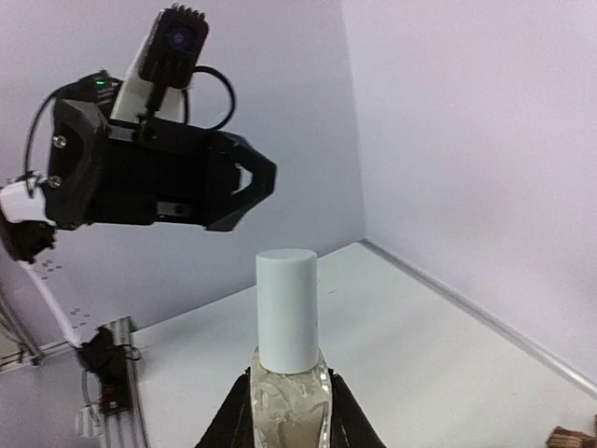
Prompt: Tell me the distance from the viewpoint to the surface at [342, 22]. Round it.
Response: The camera is 29 inches from the surface at [342, 22].

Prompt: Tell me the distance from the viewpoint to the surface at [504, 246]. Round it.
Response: The camera is 22 inches from the surface at [504, 246].

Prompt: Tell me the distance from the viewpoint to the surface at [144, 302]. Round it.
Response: The camera is 30 inches from the surface at [144, 302].

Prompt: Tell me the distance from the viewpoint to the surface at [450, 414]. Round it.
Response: The camera is 17 inches from the surface at [450, 414].

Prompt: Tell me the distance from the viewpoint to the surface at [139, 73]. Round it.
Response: The camera is 7 inches from the surface at [139, 73].

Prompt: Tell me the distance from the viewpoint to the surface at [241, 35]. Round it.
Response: The camera is 25 inches from the surface at [241, 35].

